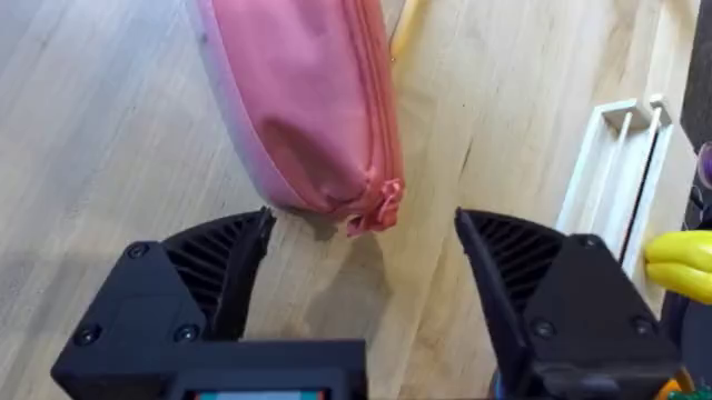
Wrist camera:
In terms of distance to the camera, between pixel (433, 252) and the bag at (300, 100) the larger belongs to pixel (433, 252).
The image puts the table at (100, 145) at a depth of 211 mm.
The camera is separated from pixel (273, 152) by 214 mm.
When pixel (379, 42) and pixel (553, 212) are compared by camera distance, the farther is pixel (553, 212).
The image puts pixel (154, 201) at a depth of 222 mm.
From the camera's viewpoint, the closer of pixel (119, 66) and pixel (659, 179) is pixel (119, 66).
